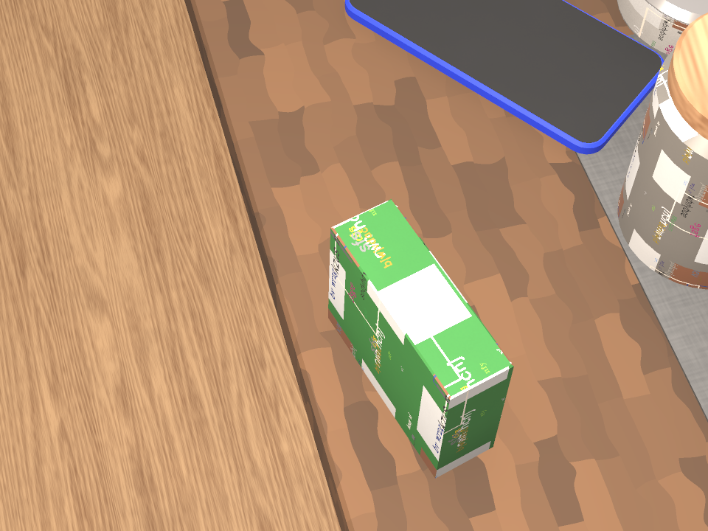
Can you measure the spot at pixel (471, 432) to the box near (416, 338)? In centimeters, please.

about 6 cm

Quick one: depth of the box near (416, 338)? In centimeters, please.

about 57 cm

How far is the spot at pixel (574, 35) located from the spot at pixel (648, 82)? In centimeters, please.

about 5 cm

i need the depth for the spot at pixel (51, 403)
In centimeters, please.

about 141 cm

Who is nearer to the camera, the spot at pixel (648, 82) or the spot at pixel (383, 390)?

the spot at pixel (383, 390)

please estimate depth for the spot at pixel (192, 404)
In centimeters, please.

about 142 cm

is the spot at pixel (574, 35) nearer to camera compared to the spot at pixel (2, 315)

yes

Measure how far the spot at pixel (192, 404) and the spot at pixel (383, 390) are from each other. In centimeters, please.

about 81 cm

